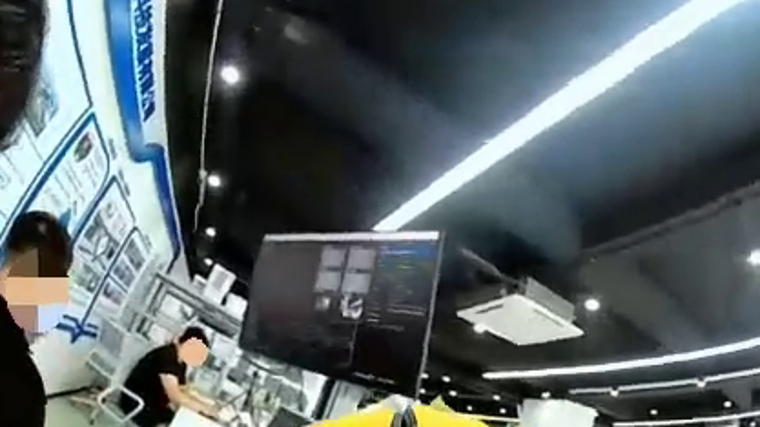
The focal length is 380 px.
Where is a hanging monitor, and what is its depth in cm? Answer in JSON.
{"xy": [347, 303], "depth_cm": 88.2}
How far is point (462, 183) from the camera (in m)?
2.204
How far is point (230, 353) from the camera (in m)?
4.452
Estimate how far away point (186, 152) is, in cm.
325.2
